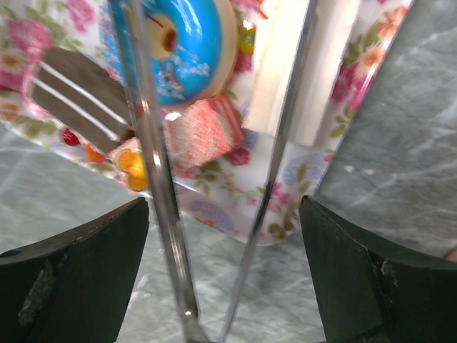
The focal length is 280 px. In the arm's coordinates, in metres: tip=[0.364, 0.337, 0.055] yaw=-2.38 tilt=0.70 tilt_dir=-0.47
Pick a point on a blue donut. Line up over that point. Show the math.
Blue donut: at (182, 43)
Spot straight below the gripper: (237, 190)
Error right in the picture ≈ -0.015 m
Error up in the picture ≈ 0.078 m
Picture right, in the arm's axes = (cos(yaw), sin(yaw)) = (cos(-2.38), sin(-2.38)) = (-0.724, -0.690)
Picture up, in the arm's axes = (-sin(yaw), cos(yaw)) = (0.690, -0.724)
Move = error right × picture right + error up × picture up = -0.015 × (-0.724, -0.690) + 0.078 × (0.690, -0.724) = (0.065, -0.046) m
Target = tip + move = (0.364, 0.337) + (0.065, -0.046) = (0.429, 0.291) m
Length of the move = √(0.065² + (-0.046)²) = 0.080 m
Already lined up (within 0.02 m)? 0.080 ≥ 0.02, so no
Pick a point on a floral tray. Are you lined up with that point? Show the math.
Floral tray: at (215, 214)
Spot straight below the gripper: (237, 190)
Error right in the picture ≈ -0.012 m
Error up in the picture ≈ -0.014 m
Picture right, in the arm's axes = (cos(yaw), sin(yaw)) = (cos(-2.38), sin(-2.38)) = (-0.724, -0.690)
Picture up, in the arm's axes = (-sin(yaw), cos(yaw)) = (0.690, -0.724)
Move = error right × picture right + error up × picture up = -0.012 × (-0.724, -0.690) + (-0.014) × (0.690, -0.724) = (-0.001, 0.018) m
Target = tip + move = (0.364, 0.337) + (-0.001, 0.018) = (0.363, 0.355) m
Length of the move = √((-0.001)² + 0.018²) = 0.018 m
Lined up (within 0.02 m)? 0.018 < 0.02, so yes
